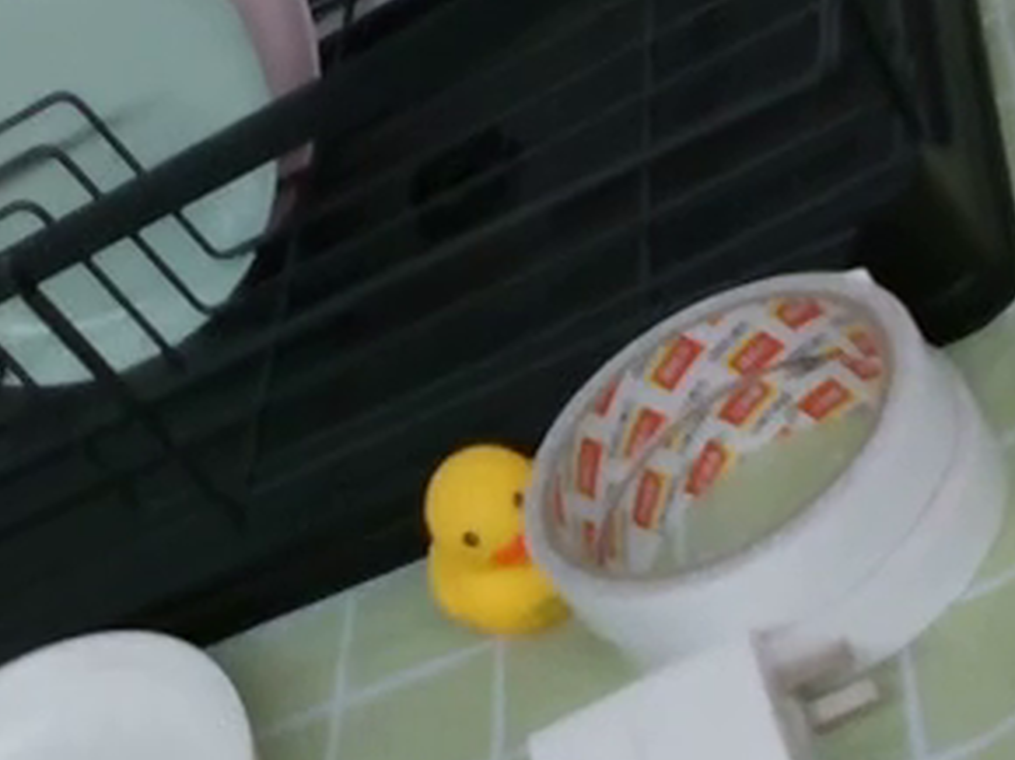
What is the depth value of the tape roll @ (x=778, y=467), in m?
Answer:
0.484 m
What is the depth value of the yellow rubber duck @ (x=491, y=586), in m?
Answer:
0.497 m
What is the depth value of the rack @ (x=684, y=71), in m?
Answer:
0.572 m
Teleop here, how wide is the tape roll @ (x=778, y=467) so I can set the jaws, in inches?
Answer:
3.5 in
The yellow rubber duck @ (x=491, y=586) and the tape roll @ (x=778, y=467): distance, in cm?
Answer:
7.0 cm
